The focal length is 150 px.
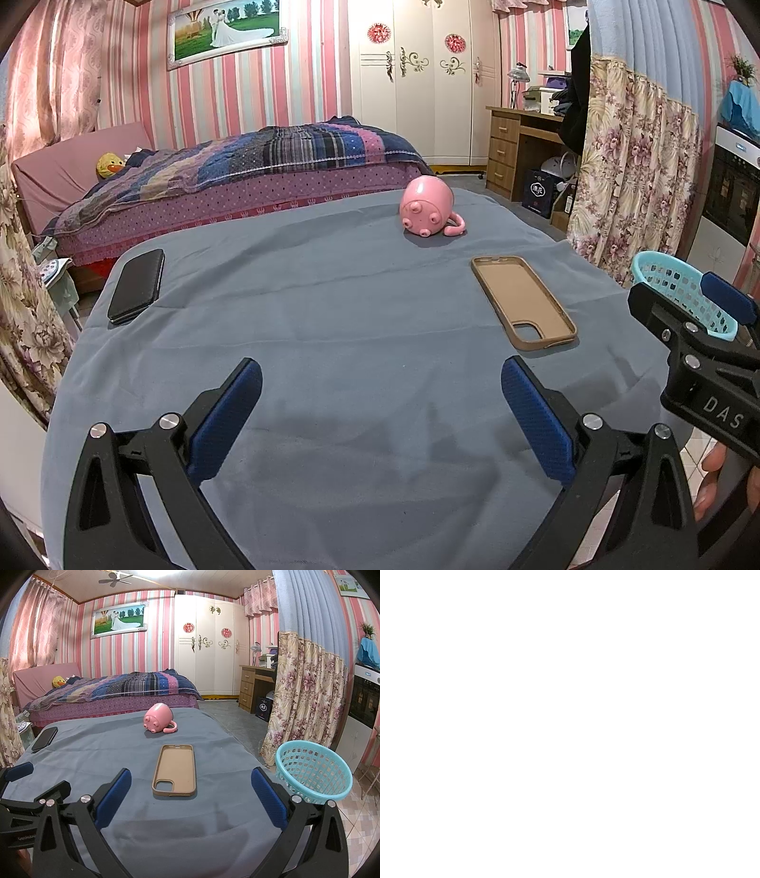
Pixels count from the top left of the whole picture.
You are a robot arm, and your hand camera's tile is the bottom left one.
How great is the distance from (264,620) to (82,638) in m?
3.883

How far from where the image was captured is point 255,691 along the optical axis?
6.620 feet

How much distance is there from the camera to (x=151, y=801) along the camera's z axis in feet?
0.675

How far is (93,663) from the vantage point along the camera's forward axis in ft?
8.355

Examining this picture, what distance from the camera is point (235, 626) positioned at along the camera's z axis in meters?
2.372

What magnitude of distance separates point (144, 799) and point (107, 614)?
3.699 m

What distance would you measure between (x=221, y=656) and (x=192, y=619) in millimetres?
938

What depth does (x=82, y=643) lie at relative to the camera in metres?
2.260

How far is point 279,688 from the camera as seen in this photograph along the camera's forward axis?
0.770 metres

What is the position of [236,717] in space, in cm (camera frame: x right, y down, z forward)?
(66.1, -12.2, 202.8)

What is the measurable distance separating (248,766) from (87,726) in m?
0.503

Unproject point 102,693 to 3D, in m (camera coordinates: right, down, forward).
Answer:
(-0.809, -0.292, 1.162)

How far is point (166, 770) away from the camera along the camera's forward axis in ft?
0.909

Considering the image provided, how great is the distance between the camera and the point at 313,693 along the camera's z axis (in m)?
0.724

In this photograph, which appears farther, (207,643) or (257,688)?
(207,643)

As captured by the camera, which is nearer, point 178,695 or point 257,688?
point 178,695

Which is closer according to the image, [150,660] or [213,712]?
[213,712]
